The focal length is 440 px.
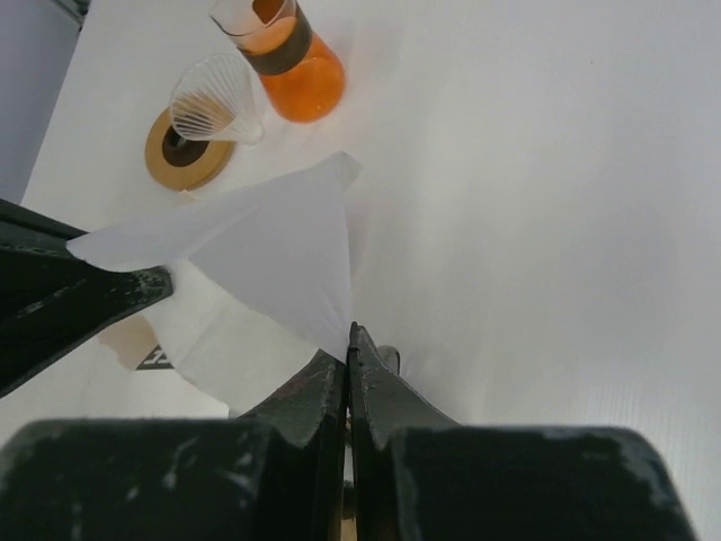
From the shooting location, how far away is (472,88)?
17.36 inches

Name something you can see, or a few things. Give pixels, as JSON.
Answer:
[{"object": "wooden ring", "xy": [208, 168]}, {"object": "filter", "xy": [270, 248]}]

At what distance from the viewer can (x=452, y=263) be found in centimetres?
40.7

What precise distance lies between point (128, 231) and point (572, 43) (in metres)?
0.443

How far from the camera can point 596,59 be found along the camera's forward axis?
16.17 inches

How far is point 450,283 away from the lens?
404 millimetres

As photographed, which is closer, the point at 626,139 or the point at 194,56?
the point at 626,139

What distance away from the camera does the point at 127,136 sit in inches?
22.39

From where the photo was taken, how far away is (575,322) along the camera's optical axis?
366 mm

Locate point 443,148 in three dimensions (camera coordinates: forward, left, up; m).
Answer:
(0.436, -0.082, 0.124)

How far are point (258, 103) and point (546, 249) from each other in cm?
36.1

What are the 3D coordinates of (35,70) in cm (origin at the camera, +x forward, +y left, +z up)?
(66.1, 49.2, 30.8)

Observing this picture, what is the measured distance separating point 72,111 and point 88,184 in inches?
5.08

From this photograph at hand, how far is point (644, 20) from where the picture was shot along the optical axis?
0.406 metres

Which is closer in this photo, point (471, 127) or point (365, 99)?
point (471, 127)

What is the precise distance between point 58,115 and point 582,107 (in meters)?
0.675

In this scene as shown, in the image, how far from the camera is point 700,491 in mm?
316
